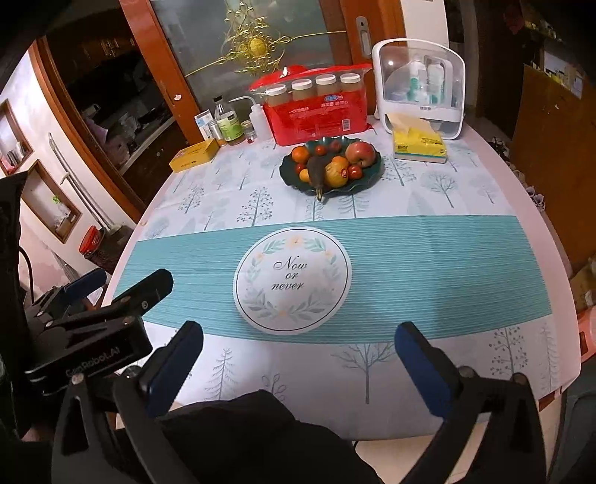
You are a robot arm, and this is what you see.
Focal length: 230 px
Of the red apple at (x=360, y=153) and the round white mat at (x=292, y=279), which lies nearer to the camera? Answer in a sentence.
Between the red apple at (x=360, y=153) and the round white mat at (x=292, y=279), the lens is nearest to the round white mat.
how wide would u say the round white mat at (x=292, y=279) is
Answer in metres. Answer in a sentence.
The real width of the round white mat at (x=292, y=279) is roughly 0.206 metres.
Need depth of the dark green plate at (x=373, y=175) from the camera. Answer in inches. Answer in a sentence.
The distance from the camera to the dark green plate at (x=373, y=175) is 17.8 inches.
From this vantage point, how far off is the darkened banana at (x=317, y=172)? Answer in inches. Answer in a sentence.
The darkened banana at (x=317, y=172) appears at a camera distance of 17.0 inches.
